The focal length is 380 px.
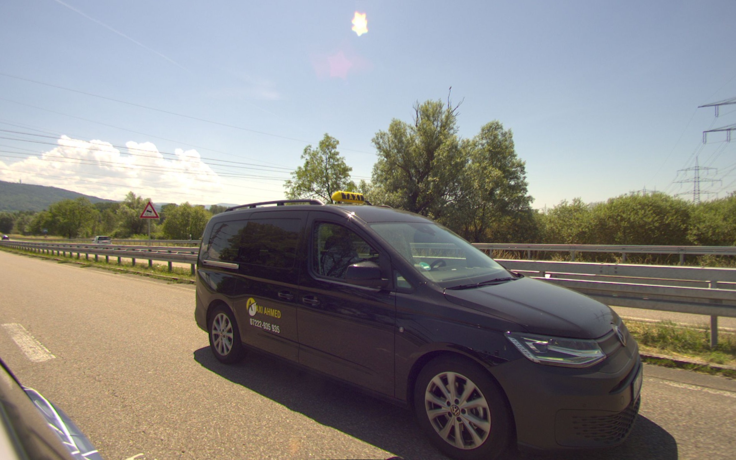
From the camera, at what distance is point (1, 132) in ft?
88.7

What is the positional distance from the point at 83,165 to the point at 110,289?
4061 centimetres

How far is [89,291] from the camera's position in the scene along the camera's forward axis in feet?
34.6

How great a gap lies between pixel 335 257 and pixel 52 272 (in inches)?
675

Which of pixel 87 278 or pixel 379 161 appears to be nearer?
pixel 87 278

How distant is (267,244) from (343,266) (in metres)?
1.40

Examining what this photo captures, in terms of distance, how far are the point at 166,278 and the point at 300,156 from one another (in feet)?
98.5

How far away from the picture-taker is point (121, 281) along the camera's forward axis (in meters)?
12.8

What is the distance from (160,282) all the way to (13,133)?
25.2 meters

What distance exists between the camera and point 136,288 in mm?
10965

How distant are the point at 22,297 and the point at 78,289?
1.40 m

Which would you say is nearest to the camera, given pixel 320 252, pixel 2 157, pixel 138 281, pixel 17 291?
pixel 320 252

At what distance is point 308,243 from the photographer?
5.63 meters

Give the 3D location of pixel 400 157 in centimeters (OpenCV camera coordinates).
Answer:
(329, -597, 3318)

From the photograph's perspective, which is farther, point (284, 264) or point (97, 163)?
point (97, 163)

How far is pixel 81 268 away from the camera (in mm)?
18002

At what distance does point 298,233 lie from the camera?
574 centimetres

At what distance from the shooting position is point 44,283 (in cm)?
1246

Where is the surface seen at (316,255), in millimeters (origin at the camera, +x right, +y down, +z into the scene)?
(-686, 383, 5670)

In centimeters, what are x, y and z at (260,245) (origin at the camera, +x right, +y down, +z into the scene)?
(-154, 25, 574)

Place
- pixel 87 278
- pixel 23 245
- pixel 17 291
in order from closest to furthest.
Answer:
pixel 17 291 → pixel 87 278 → pixel 23 245

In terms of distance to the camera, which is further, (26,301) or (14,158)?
(14,158)

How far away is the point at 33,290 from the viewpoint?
10896 mm
